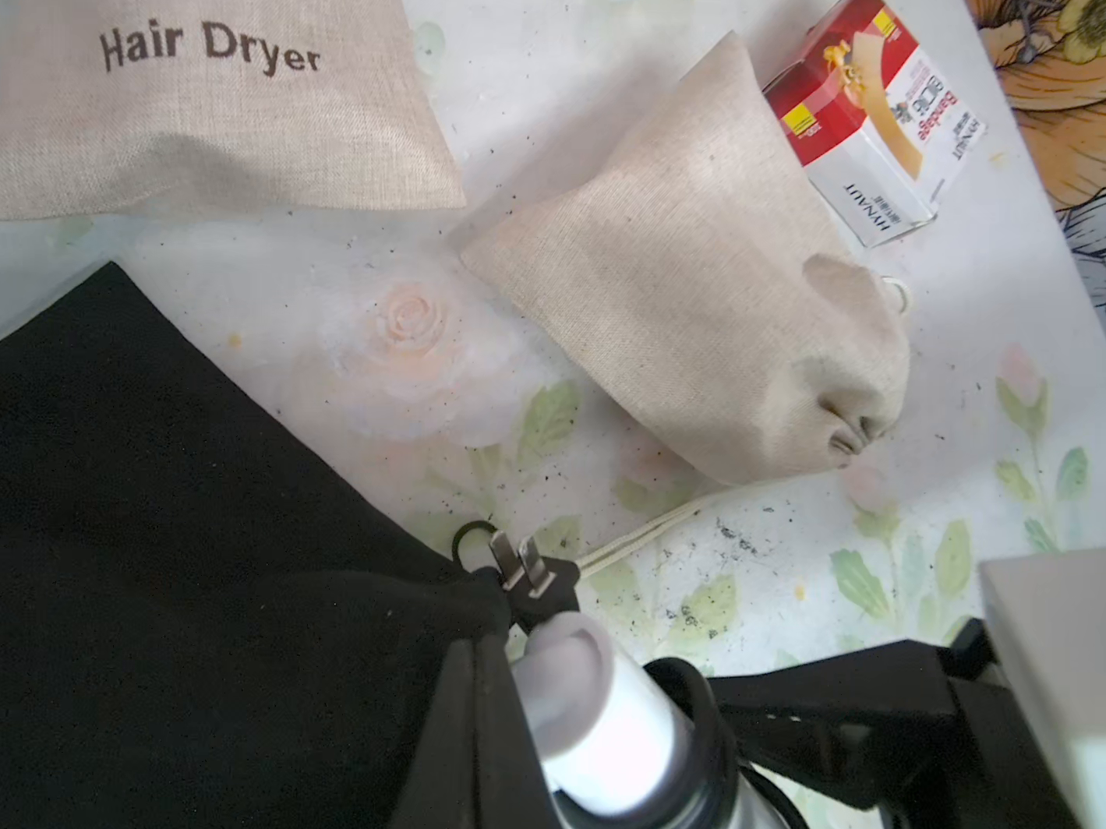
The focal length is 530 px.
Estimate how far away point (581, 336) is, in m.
0.267
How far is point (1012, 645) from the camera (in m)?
0.092
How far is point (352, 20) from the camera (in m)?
0.249
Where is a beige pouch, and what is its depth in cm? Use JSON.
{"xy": [686, 273], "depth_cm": 23.8}
